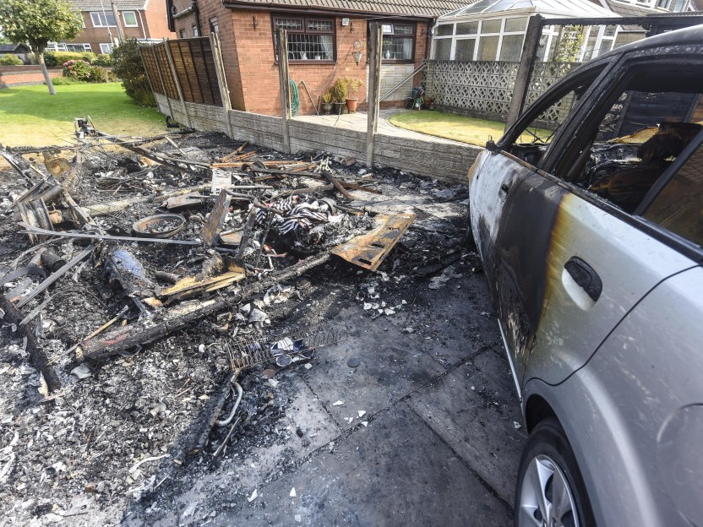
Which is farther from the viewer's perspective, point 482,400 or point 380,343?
point 380,343

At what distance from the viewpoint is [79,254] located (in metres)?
4.13

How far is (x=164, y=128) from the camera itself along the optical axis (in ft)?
44.2

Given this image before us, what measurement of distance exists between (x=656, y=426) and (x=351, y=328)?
2.50 meters

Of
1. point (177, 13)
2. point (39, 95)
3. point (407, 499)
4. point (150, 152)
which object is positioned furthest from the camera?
point (39, 95)

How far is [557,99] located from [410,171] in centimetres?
463

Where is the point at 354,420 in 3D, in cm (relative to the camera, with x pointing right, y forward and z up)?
(2, 245, -106)

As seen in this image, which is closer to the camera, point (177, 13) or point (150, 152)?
point (150, 152)

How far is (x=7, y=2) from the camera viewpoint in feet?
60.7

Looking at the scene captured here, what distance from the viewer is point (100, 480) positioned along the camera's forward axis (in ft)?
7.04

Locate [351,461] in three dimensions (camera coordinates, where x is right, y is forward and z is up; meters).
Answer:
(0.00, 2.19, -1.20)

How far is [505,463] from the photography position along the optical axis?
216 centimetres

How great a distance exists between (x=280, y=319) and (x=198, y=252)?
5.46 ft

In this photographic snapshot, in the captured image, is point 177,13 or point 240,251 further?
point 177,13

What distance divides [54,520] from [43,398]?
1.03 meters

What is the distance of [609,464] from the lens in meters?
1.07

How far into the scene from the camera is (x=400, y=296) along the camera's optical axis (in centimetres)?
373

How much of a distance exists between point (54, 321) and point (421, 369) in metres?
3.37

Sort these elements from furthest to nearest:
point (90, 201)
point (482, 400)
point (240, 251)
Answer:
point (90, 201), point (240, 251), point (482, 400)

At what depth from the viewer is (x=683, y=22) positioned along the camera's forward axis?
10.8 ft

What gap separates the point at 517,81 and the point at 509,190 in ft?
11.8

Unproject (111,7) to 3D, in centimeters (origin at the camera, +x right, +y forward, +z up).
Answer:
(-2778, 4249, 2976)

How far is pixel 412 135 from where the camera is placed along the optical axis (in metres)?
9.54
